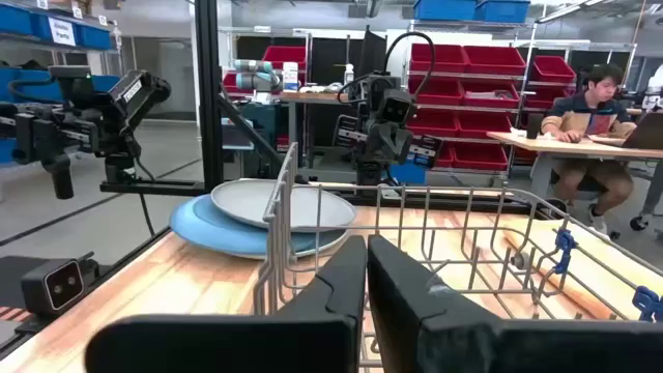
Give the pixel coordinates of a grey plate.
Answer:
(319, 208)

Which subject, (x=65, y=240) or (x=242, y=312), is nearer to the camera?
(x=242, y=312)

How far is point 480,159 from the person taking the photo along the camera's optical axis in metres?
3.583

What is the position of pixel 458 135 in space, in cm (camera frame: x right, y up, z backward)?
(130.0, 54.7, -347.7)

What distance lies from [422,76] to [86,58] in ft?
11.687

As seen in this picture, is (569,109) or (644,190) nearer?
(569,109)

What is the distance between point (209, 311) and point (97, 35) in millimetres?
4161

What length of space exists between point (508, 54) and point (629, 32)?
2.308 metres

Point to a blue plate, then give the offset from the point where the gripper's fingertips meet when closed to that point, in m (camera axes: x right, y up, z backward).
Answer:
[207, 225], offset (-0.202, -0.039, -0.402)

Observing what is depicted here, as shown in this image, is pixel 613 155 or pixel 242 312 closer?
pixel 242 312

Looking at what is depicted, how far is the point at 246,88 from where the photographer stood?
2546mm

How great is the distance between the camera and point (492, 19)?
3.059m

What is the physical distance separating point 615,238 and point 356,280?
332.6 centimetres

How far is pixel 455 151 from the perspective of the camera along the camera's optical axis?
11.767ft

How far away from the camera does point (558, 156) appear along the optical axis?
7.507ft

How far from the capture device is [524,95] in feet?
11.988

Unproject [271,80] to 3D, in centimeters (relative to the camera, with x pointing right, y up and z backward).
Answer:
(-46.0, 80.7, -251.2)

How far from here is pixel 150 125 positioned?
17.231 ft

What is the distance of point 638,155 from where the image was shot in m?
1.881
